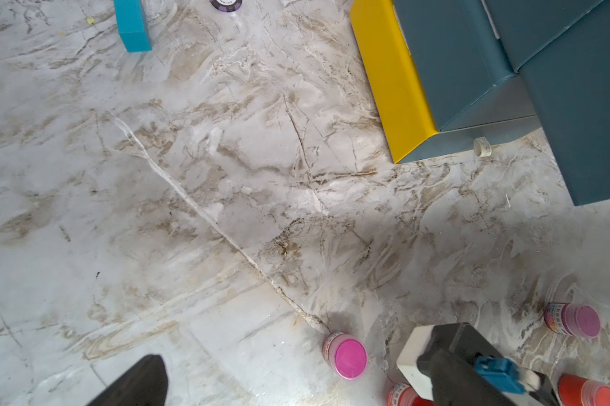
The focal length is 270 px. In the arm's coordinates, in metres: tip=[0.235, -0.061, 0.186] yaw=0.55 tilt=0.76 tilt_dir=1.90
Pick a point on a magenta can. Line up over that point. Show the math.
Magenta can: pixel (344, 349)
Spot straight below the gripper: (261, 318)
Error right in the image ~ 0.071 m
Error up in the image ~ -0.022 m
Image right, in the arm's axes = (cos(yaw), sin(yaw)) = (cos(0.55), sin(0.55)) = (0.853, 0.523)
Image up, in the arm's axes = (-sin(yaw), cos(yaw)) = (-0.523, 0.853)
Move = error right * image right + error up * image up = 0.071 * (0.853, 0.523) + (-0.022) * (-0.523, 0.853) = (0.072, 0.018) m
Goal = tip + move = (0.235, -0.061) + (0.072, 0.018) = (0.307, -0.043) m
Length of the move = sqrt(0.072**2 + 0.018**2) = 0.074 m
Lined up before moving (within 0.02 m)? 0.074 >= 0.02, so no
